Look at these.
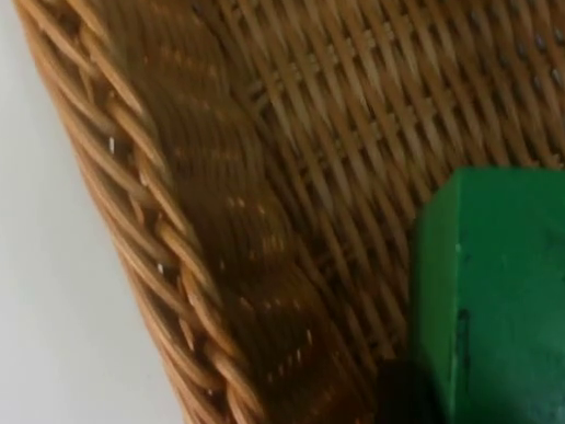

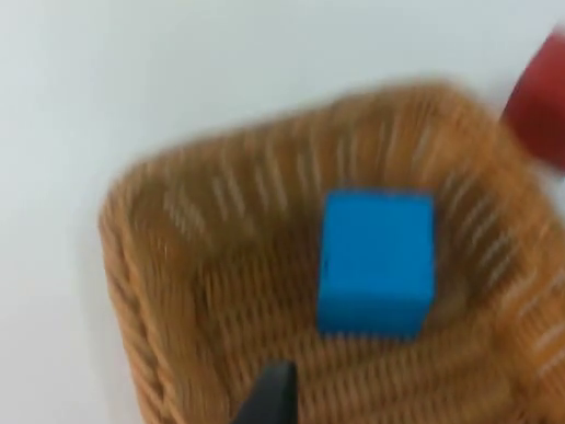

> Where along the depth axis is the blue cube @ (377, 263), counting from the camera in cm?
29.3 cm.
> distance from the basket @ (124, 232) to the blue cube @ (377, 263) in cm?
11.2 cm.
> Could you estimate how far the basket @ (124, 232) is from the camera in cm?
29.7 cm.
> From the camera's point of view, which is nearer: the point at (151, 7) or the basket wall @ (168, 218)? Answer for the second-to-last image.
The basket wall @ (168, 218).
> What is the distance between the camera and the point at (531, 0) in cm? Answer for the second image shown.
46.0 cm.
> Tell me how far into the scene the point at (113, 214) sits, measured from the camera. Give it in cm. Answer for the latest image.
30.2 cm.
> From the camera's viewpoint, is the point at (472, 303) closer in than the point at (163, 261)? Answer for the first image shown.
Yes.
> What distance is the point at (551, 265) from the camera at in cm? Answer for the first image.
8.8 cm.
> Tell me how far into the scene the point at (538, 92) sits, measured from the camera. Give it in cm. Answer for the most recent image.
35.5 cm.
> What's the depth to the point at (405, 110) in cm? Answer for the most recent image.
33.9 cm.
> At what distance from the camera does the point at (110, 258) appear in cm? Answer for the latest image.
29.2 cm.
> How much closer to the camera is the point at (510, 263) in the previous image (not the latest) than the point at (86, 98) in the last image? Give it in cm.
32.9 cm.
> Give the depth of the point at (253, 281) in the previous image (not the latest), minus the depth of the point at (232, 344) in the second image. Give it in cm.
-17.6 cm.
